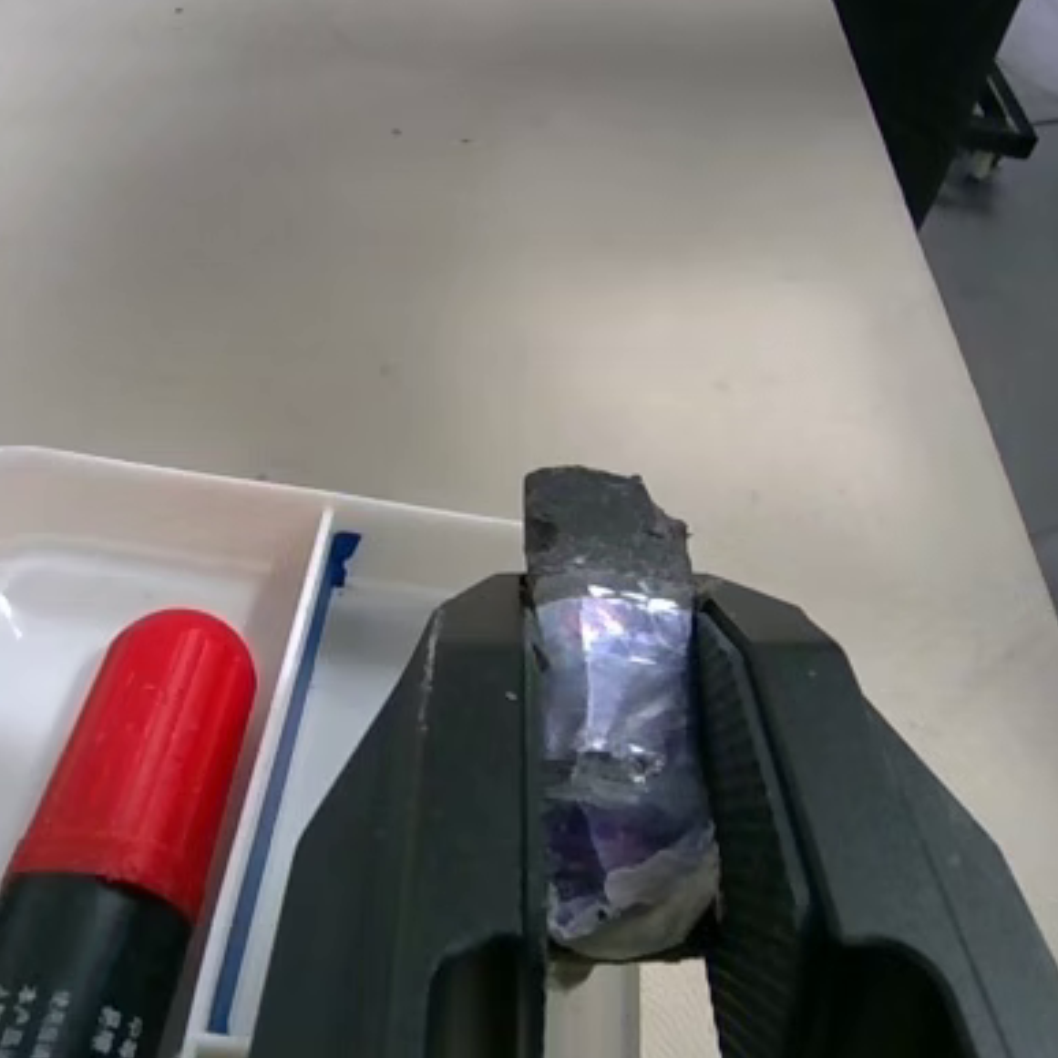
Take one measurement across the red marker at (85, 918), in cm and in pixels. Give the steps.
Physical span: about 1.9 cm
Endpoints: (4, 885), (181, 959)
Span in pixels = sqrt((181 - 4)^2 + (959 - 885)^2) = 192 px
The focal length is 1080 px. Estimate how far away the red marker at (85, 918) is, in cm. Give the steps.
Distance from the camera = focal length * physical span / span in pixels = 1080 * 1.9 / 192 = 10.7 cm
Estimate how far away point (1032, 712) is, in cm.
15.2
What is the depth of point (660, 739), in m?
0.080
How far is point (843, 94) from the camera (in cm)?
24.2
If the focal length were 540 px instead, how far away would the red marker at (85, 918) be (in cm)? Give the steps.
Distance from the camera = focal length * physical span / span in pixels = 540 * 1.9 / 192 = 5.3 cm
